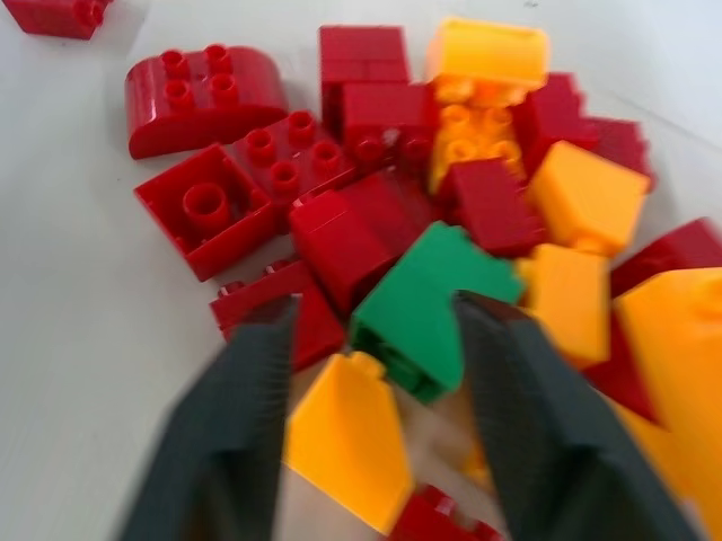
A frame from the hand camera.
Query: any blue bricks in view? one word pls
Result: No
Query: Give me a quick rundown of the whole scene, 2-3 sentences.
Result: A pile of toy building bricks sits on a pale, whitish surface, mostly dark red and yellow-orange with one green. Two blurry dark gripper fingers reach in from the bottom of the frame. The bricks toward the right are out of focus.
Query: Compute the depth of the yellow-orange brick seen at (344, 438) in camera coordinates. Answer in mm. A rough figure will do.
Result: around 105 mm
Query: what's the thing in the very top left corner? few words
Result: a red toy brick
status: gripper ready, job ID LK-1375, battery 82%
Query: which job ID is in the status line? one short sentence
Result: The job ID is LK-1375.
